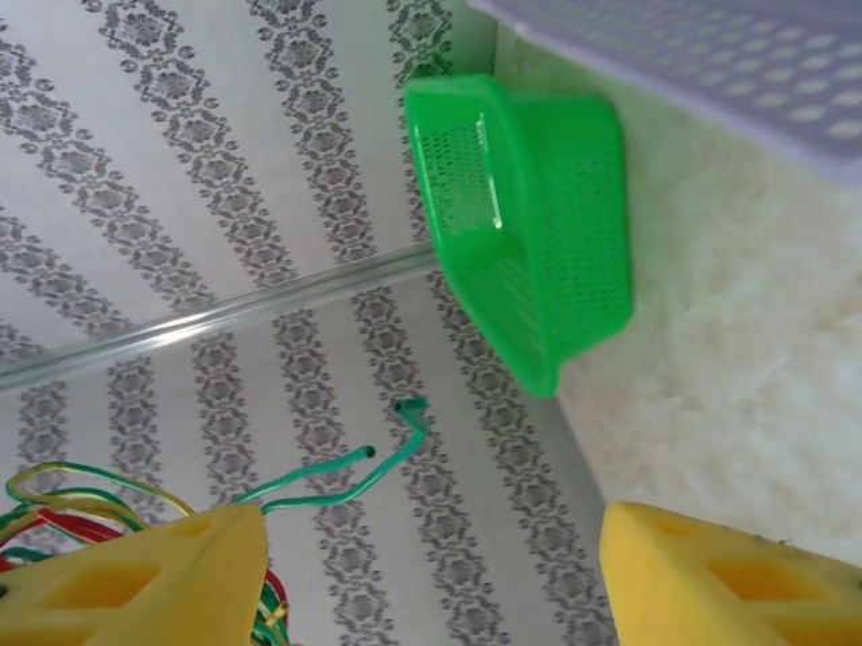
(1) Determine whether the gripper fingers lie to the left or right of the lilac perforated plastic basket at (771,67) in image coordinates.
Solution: left
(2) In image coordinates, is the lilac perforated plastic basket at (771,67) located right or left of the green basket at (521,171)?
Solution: right
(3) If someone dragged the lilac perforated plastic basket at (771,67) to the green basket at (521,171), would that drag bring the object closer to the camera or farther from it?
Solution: farther
